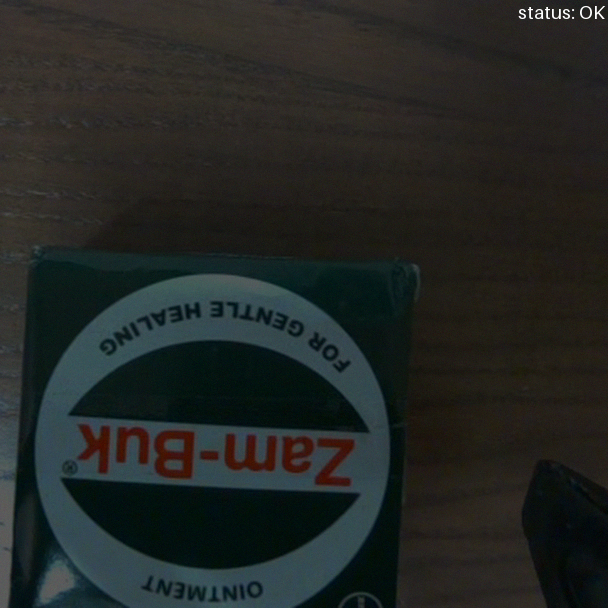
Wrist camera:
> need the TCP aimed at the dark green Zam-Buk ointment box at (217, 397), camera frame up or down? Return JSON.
{"answer": "up"}
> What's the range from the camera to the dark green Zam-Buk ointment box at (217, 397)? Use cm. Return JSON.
{"answer_cm": 8.5}
